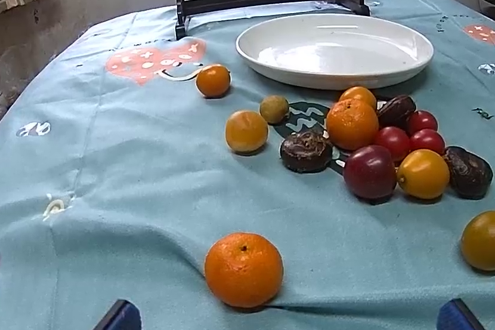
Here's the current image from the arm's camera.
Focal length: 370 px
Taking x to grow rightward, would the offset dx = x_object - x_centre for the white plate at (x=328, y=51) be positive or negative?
Positive.
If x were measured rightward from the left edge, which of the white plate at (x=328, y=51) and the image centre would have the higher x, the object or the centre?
The object.
